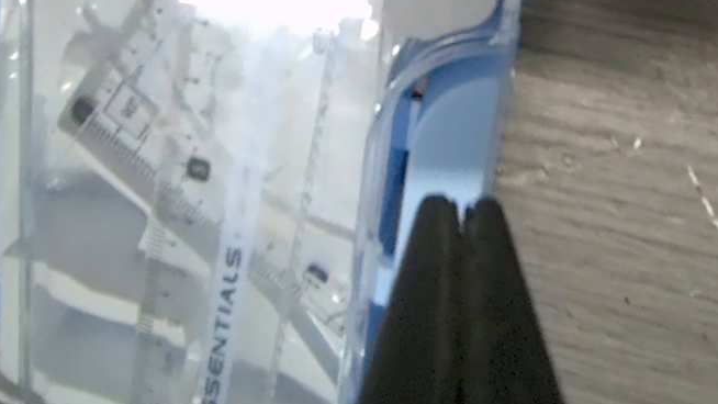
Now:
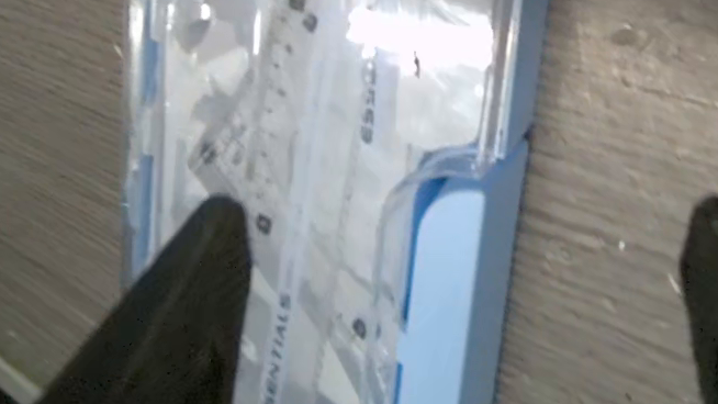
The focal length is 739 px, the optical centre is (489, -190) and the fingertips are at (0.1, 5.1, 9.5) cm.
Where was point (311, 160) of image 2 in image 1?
[247, 83]
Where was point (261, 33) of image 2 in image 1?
out of view
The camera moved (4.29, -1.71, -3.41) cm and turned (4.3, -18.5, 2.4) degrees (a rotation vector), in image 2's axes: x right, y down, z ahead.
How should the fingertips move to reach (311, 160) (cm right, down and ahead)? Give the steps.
Match in image 1: (247, 83)
Lens distortion: small
Corrected for the turn = (247, 83) rotated by (-4.3, 18.5, -2.4) degrees = (503, 138)
Parallax in x = 503 - 311 = 192 px
Pixels from centre = 503 - 489 = 14 px
Depth = (focal length × move right - pixels from centre × move ahead) / parallax = (739 × 4.29 - 14 × (-3.41)) / 192 = (3170.31 - (-47.74)) / 192 = 3218.05 / 192 = 16.8 cm
Right of the camera ≈ -4.0 cm
Down from the camera ≈ 7.4 cm
Offset = (right, down, depth) - fingertips = (-4.0, 7.4, 16.8) - (0.1, 5.1, 9.5) = (-4.1, 2.3, 7.3) cm
Between the fingers? no
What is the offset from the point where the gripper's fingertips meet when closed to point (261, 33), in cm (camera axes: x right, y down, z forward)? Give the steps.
Match in image 1: out of view, so can't triangulate
Depth ≈ 16.8 cm
Right of the camera ≈ -5.2 cm
Down from the camera ≈ 4.7 cm
Offset = (right, down, depth) - fingertips = (-5.2, 4.7, 16.8) - (0.1, 5.1, 9.5) = (-5.3, -0.4, 7.3) cm
Between the fingers? no
